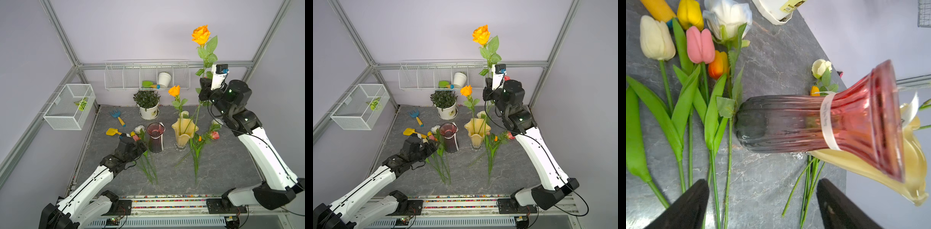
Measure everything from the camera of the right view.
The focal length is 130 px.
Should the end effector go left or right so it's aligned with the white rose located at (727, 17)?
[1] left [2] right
[1]

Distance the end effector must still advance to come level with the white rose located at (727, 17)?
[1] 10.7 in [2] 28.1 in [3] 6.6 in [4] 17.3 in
[3]

